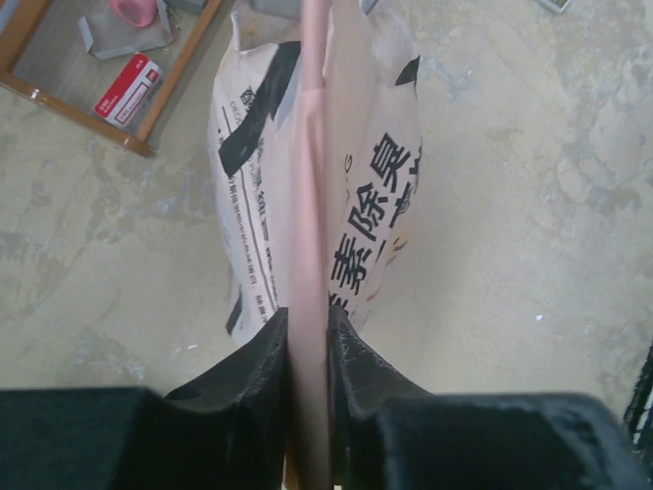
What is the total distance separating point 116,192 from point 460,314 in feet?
1.154

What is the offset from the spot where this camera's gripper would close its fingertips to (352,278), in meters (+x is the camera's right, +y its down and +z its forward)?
(0.017, -0.012, 0.028)

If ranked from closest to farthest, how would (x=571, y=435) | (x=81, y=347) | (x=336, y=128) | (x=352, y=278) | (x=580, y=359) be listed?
(x=571, y=435) < (x=336, y=128) < (x=352, y=278) < (x=580, y=359) < (x=81, y=347)

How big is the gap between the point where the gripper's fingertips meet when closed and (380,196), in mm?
66

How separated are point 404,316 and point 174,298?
217mm

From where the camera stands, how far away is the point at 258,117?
18.2 cm

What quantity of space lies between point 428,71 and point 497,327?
0.821 ft

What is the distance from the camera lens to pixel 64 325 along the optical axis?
1.253 ft

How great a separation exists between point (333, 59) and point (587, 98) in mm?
346

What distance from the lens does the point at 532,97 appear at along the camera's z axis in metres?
0.375

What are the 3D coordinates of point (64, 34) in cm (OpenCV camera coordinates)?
(-27.2, -21.8, 40.0)

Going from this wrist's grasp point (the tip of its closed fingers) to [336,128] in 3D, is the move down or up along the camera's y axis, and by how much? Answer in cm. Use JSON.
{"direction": "up", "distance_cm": 6.7}

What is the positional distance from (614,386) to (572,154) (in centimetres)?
21.3

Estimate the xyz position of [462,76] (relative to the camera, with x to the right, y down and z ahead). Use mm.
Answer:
(127, -166, 381)

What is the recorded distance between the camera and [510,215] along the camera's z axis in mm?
366

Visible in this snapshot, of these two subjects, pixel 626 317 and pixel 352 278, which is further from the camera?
pixel 626 317

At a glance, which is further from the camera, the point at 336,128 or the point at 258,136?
the point at 258,136

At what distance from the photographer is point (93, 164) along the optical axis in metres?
0.395

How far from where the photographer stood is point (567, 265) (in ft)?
1.180

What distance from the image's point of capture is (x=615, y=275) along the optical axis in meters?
0.356

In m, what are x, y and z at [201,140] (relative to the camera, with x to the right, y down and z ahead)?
(-0.128, -0.107, 0.390)

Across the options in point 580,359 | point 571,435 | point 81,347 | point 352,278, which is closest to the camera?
point 571,435

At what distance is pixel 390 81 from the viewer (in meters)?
0.177

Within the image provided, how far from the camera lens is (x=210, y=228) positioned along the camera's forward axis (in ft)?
1.253

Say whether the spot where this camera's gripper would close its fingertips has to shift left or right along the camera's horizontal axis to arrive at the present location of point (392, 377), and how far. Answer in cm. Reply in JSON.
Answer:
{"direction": "right", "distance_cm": 2.1}

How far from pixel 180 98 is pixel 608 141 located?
41.5 cm
